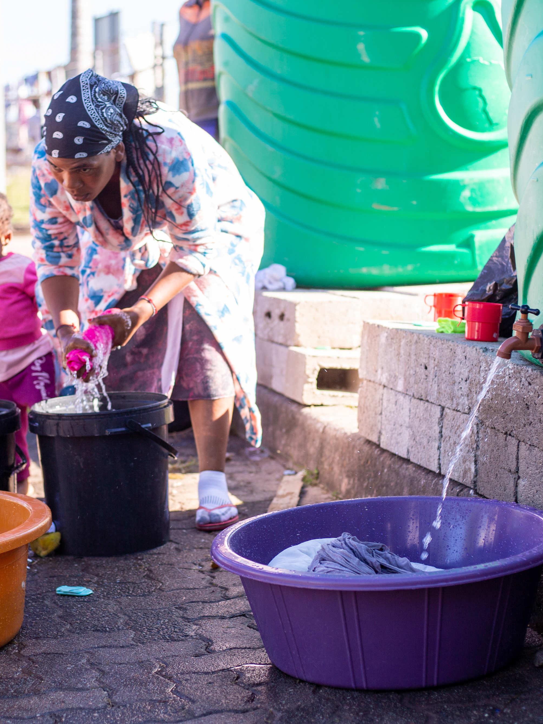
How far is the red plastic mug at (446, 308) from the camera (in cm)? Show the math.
Opposite edges: (424, 297), (461, 297)
True size ≈ 13.7 cm
Apparent size = 461 - 424 = 37 px
Focal length ≈ 940 px
Distance = focal length × true size / apparent size = 940 × 13.7 / 37 = 348.1 cm
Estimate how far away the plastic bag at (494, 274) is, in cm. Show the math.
Opposite edges: (509, 228), (509, 336)
True size ≈ 36.0 cm
Apparent size = 336 - 228 = 108 px
Distance = focal length × true size / apparent size = 940 × 36.0 / 108 = 313.3 cm
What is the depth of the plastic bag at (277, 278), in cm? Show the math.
Opposite edges: (254, 281), (295, 282)
True size ≈ 21.0 cm
Apparent size = √((295 - 254)² + (282 - 281)²) = 41 px
Distance = focal length × true size / apparent size = 940 × 21.0 / 41 = 481.5 cm
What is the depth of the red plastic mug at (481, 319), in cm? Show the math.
Opposite edges: (456, 309), (502, 309)
True size ≈ 13.6 cm
Apparent size = 502 - 456 = 46 px
Distance = focal length × true size / apparent size = 940 × 13.6 / 46 = 277.9 cm
